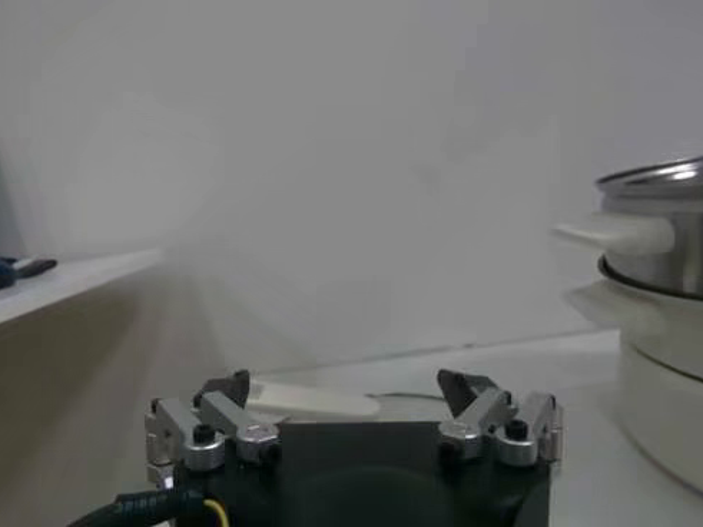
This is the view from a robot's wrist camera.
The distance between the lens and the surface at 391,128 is 628 mm.
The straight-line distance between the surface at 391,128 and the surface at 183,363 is 462 mm.
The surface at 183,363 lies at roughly 709 mm from the camera.
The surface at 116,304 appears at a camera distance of 695 mm.
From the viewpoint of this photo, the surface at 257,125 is 637 mm away.
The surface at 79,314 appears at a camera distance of 700 mm.
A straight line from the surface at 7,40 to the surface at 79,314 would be 406 mm long.
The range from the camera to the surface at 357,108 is 626 mm.
